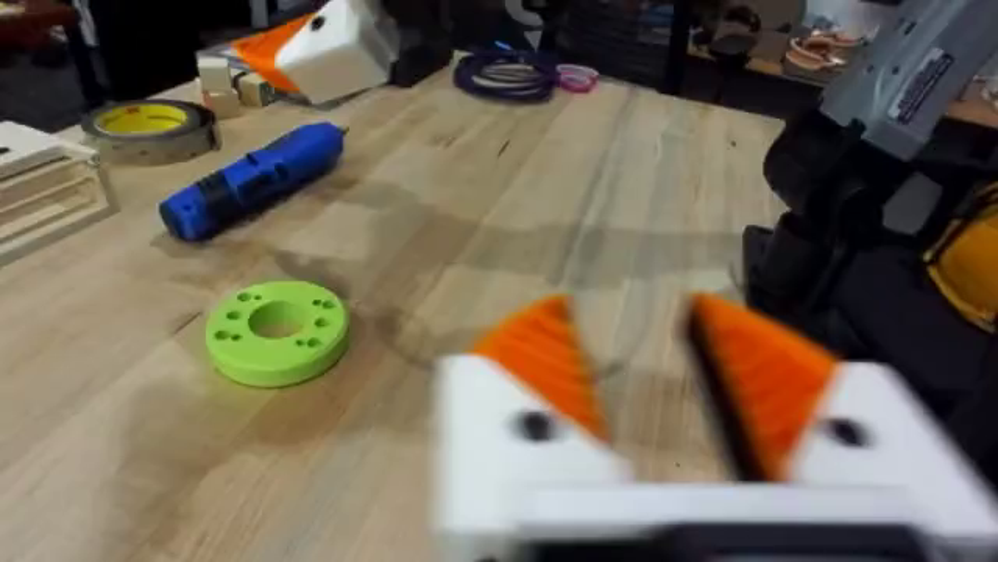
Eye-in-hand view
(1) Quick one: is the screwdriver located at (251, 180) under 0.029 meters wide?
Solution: no
